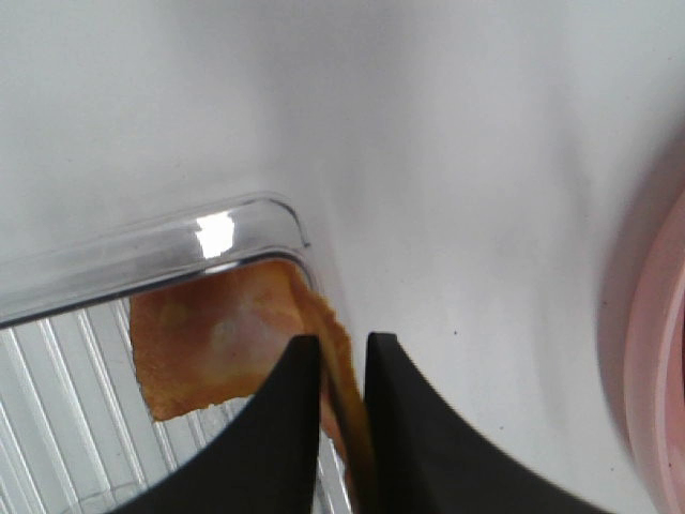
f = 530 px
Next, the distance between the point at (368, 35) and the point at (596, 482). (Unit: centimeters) That's roughly 17.9 cm.
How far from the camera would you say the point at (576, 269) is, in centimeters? It's 18.4 cm away.
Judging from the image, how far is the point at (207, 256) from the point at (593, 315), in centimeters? Looks like 13.4 cm.
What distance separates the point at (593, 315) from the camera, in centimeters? Roughly 18.7 cm from the viewpoint.
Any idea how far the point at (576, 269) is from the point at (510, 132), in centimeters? Roughly 5.3 cm in a straight line.
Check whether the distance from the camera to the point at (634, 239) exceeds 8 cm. yes
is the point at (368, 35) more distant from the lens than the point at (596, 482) no
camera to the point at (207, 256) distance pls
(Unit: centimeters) It's about 16.6 cm away.
